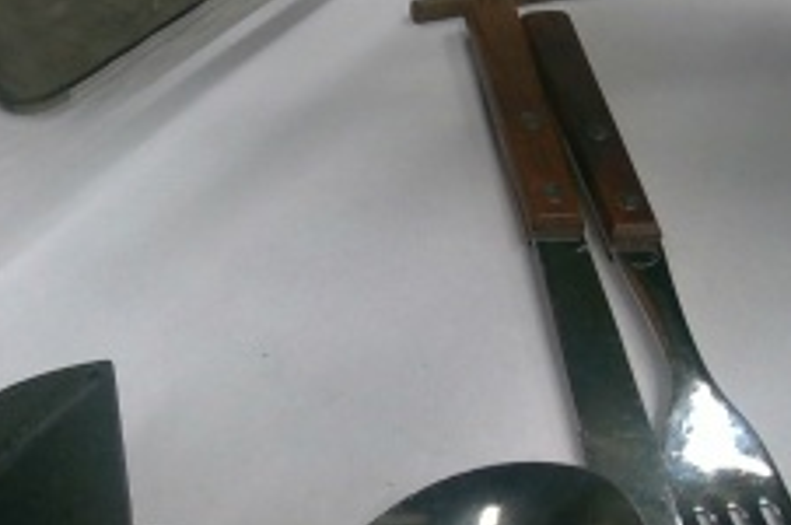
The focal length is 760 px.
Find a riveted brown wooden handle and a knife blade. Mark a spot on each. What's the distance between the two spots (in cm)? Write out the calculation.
Riveted brown wooden handle: at (523, 124), depth ≈ 19.7 cm
Knife blade: at (617, 432), depth ≈ 14.7 cm
Difference across the image ≈ 7.5 cm
Depth difference = 19.7 − 14.7 = 5.0 cm
Total distance = √(difference across the image² + depth difference²) = √(7.5² + 5.0²) = 9.0 cm
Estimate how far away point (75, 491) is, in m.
0.074
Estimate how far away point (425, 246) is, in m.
0.183
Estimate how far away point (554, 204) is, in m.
0.179
